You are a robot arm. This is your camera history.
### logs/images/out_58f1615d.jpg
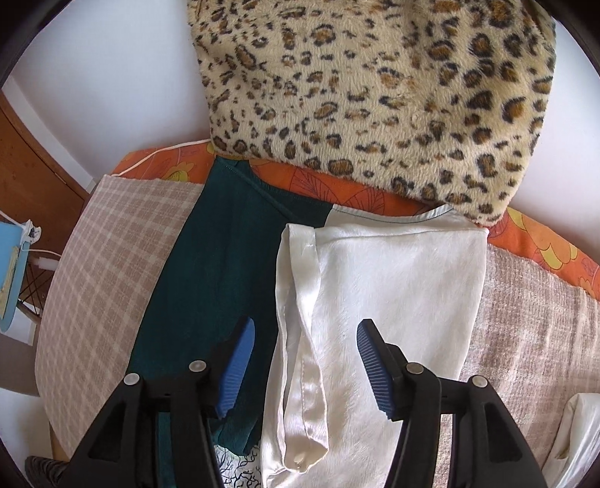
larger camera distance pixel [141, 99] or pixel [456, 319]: pixel [141, 99]
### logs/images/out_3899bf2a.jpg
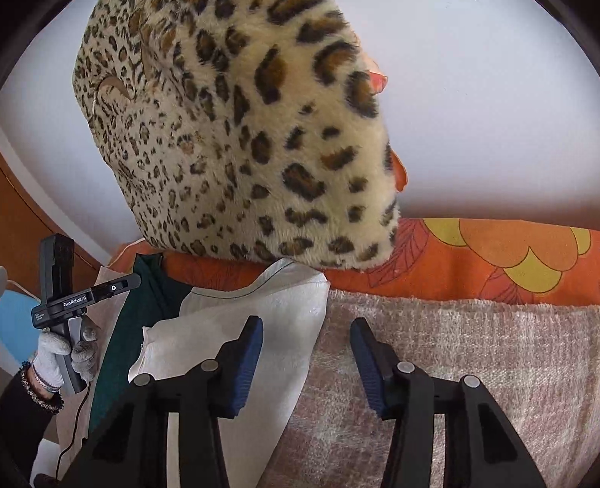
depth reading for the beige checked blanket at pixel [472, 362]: 80 millimetres
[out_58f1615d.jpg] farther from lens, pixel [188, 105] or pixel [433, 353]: pixel [188, 105]
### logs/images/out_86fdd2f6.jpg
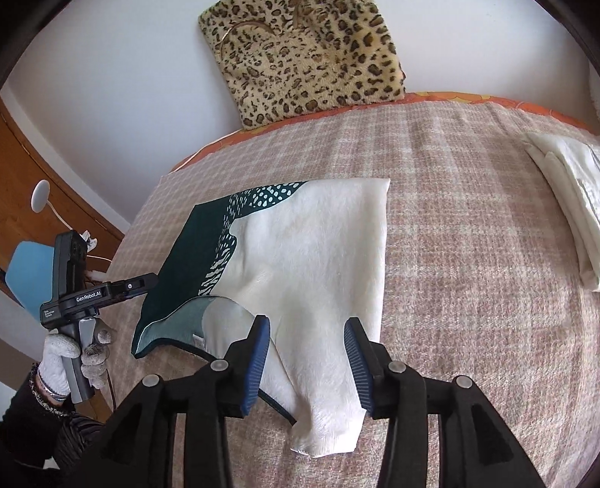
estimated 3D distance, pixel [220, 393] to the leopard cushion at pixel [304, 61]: 498 millimetres
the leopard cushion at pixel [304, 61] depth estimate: 353 millimetres
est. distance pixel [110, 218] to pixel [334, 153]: 1880 millimetres
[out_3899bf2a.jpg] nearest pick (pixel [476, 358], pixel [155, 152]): pixel [476, 358]
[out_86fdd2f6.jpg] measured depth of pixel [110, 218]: 1384 millimetres
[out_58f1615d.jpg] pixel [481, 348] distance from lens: 134 millimetres
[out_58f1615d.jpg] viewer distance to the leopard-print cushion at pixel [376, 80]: 156 millimetres
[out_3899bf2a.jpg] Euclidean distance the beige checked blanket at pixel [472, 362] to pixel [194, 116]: 229 millimetres
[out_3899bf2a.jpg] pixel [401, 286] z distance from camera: 130 millimetres
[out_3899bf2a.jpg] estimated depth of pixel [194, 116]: 141 millimetres
